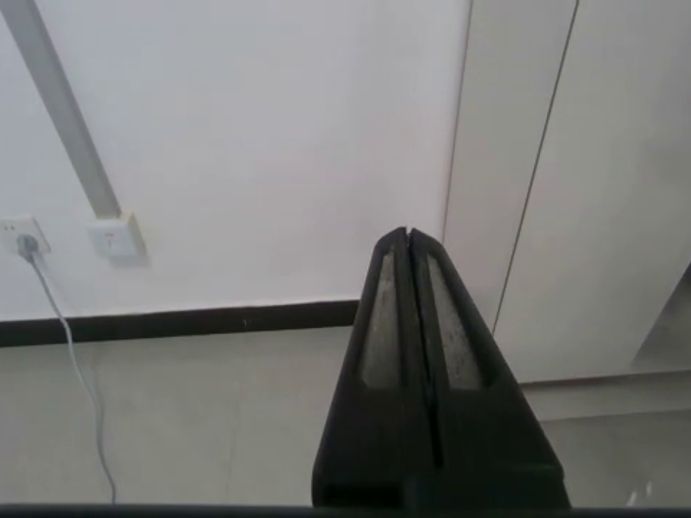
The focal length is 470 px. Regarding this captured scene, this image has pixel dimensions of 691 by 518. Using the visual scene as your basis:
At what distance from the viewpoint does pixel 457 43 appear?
1.878 feet

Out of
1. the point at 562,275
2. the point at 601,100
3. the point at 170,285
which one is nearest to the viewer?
the point at 601,100

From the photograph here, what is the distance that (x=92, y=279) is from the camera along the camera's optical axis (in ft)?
2.48

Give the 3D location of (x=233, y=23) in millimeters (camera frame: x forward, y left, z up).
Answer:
(551, 129, 273)

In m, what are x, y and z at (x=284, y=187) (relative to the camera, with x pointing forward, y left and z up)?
(0.678, 0.087, 0.102)

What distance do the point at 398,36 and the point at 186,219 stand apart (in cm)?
38.7

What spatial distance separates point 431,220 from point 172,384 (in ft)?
1.63

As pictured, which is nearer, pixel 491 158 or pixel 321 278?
pixel 491 158

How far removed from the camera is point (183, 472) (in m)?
0.69

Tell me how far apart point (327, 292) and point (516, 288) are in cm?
36.3

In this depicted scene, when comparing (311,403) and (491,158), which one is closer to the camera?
(491,158)

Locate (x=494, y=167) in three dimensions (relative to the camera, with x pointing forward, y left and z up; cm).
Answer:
(41.8, -13.5, 8.3)

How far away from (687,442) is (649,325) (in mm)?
278

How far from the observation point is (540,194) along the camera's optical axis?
43.2 cm

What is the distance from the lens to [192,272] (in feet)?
2.49

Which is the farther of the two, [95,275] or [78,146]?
[95,275]

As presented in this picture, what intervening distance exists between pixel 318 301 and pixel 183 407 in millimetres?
273

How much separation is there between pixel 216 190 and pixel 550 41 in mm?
475

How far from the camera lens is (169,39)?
55.6 cm

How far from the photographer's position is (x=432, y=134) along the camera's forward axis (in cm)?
64.1

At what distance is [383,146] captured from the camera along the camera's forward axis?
0.65 meters

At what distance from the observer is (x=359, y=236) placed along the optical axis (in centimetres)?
73.8

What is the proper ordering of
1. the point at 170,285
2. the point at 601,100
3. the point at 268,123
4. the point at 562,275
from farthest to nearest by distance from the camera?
the point at 170,285, the point at 268,123, the point at 562,275, the point at 601,100
